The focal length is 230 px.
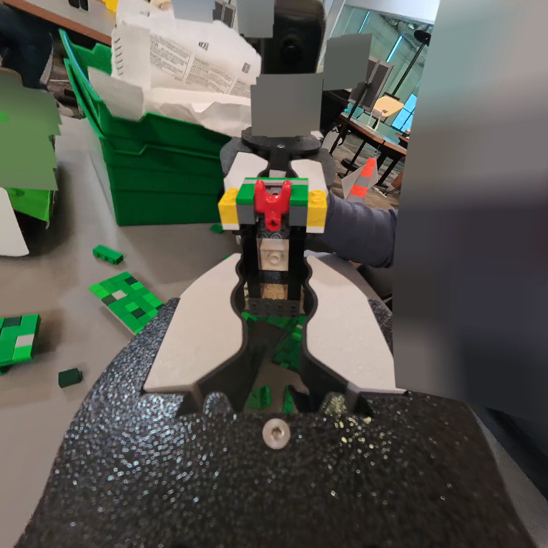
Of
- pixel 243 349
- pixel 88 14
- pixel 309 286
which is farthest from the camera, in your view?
pixel 88 14

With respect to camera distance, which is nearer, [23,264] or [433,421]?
[433,421]

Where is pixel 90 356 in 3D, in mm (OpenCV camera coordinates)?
(-137, 61, 171)

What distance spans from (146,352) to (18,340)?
0.475ft

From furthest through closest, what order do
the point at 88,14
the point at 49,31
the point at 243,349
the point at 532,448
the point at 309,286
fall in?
the point at 88,14, the point at 49,31, the point at 532,448, the point at 309,286, the point at 243,349

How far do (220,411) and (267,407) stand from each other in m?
0.157

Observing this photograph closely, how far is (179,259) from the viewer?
269 mm

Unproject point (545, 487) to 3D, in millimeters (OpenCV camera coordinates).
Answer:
(289, 226, 244)

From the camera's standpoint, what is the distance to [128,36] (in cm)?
17.7

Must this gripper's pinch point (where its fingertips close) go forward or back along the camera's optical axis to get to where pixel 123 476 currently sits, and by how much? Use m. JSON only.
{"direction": "back", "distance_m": 0.101}

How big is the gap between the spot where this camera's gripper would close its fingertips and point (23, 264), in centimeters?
22.2

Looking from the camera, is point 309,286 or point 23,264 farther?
point 23,264

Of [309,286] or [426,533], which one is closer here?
[426,533]

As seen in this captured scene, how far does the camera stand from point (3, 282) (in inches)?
7.15

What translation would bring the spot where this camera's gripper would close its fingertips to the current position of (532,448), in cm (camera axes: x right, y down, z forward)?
(27.9, 19.8, 10.5)

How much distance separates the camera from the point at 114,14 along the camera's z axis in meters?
1.512

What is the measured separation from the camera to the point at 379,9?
15.149ft

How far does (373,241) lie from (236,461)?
365 mm

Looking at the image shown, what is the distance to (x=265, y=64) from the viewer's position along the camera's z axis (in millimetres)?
178

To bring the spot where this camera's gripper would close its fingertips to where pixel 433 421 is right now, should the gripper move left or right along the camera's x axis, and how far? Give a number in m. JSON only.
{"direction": "right", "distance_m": 0.038}

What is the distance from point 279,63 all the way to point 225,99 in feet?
0.247

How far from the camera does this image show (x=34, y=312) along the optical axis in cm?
17.6

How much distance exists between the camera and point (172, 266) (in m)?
0.258

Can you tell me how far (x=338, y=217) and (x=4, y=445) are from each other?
34.7 centimetres

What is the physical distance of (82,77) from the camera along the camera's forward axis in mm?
198

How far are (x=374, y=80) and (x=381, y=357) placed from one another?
2481 millimetres

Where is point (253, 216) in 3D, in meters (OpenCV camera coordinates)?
(-0.009, -0.026, 0.103)
